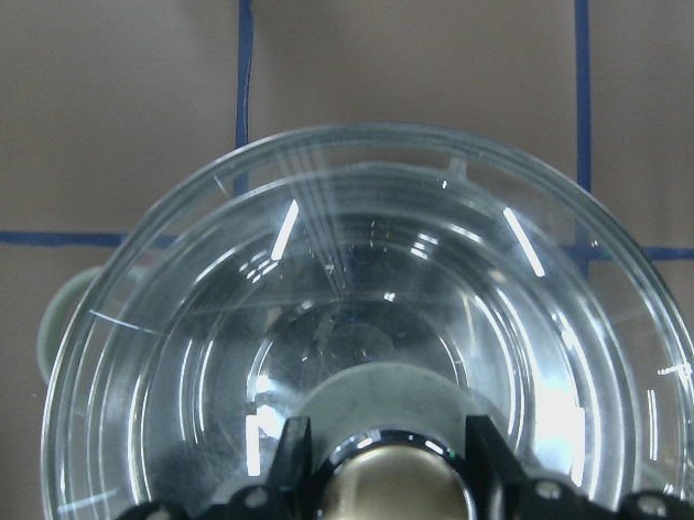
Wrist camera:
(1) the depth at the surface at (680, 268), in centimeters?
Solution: I'd say 36 cm.
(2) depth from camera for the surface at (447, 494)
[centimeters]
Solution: The camera is 16 cm from the surface at (447, 494).
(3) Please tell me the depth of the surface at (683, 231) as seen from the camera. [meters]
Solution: 0.36 m or so.
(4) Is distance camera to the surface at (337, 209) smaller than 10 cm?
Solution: No.
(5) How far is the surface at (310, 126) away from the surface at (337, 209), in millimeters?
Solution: Around 128 mm.
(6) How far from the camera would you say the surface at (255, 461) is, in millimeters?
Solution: I'd estimate 272 mm.
